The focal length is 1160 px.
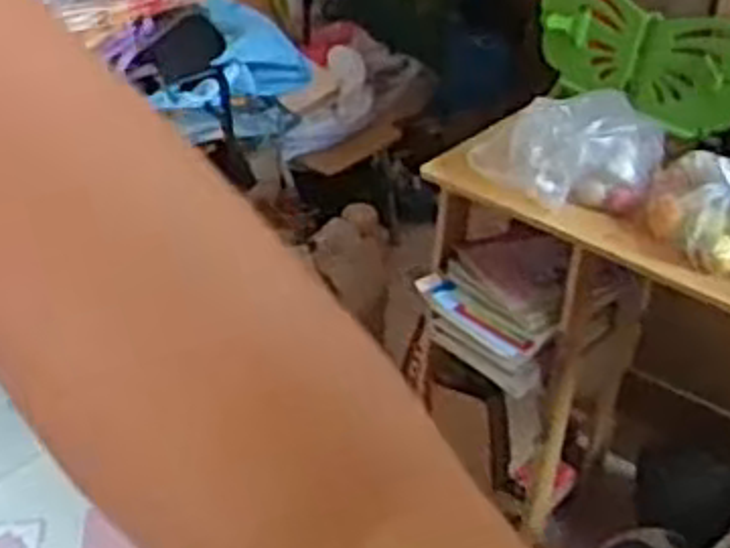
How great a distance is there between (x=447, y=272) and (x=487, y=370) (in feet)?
0.568

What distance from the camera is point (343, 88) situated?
9.283ft

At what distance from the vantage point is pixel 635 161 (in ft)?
5.754

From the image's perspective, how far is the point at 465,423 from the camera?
2.014 m

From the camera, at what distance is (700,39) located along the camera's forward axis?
1.862 metres

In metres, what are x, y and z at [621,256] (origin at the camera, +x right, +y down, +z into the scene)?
(0.372, -0.027, 1.679)

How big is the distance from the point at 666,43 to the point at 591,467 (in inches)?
33.76

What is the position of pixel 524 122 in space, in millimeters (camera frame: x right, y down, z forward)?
(253, -241, 1826)

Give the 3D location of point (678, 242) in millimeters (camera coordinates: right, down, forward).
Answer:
(453, -47, 1673)

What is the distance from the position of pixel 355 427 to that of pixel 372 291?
2.107 metres

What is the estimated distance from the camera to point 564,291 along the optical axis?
72.65 inches

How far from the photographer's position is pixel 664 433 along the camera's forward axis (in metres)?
1.963

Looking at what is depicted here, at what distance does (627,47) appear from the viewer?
77.59 inches

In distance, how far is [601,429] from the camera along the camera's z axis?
232.3 centimetres

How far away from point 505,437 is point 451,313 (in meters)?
0.257

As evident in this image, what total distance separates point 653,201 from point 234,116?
1.026m

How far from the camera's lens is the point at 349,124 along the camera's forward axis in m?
2.840

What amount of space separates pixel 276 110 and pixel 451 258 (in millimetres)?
761
